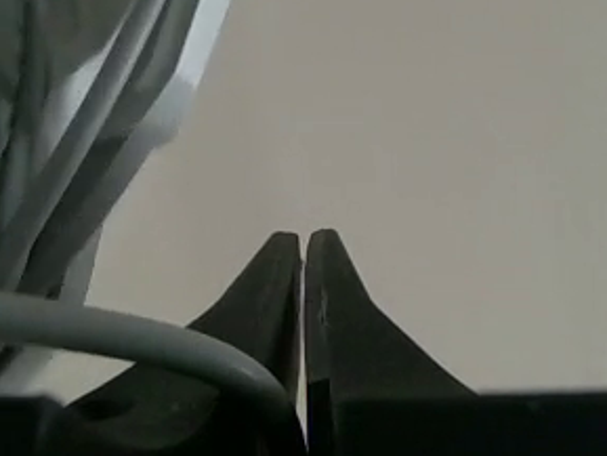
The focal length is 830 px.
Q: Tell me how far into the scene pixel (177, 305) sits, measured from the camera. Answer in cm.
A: Around 67.1 cm.
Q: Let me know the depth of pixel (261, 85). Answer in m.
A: Approximately 0.533 m.
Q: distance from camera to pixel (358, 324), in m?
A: I'd say 0.099 m.
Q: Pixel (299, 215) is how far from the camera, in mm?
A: It's 591 mm away.
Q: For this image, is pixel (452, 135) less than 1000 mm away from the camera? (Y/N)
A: Y.
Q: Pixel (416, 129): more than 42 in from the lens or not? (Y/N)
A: N.
